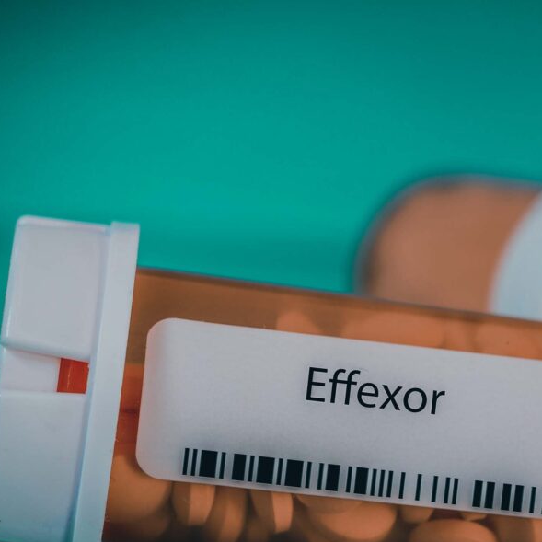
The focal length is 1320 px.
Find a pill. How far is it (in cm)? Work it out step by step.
Pixel: (397, 328)
Endpoints: (343, 326), (443, 331)
Apparent size = sqrt((443 - 343)^2 + (331 - 326)^2) = 100 px
Real size: about 1.2 cm
Distance = focal length * real size / apparent size = 1320 * 1.2 / 100 = 15.8 cm
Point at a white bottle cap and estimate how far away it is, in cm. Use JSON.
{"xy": [51, 420], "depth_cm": 14.0}
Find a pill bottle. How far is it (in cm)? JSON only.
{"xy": [305, 430], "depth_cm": 14.8}
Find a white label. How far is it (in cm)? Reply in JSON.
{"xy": [367, 420], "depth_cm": 15.0}
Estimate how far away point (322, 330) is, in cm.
15.1
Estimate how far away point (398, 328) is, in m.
0.154
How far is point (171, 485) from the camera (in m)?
0.147
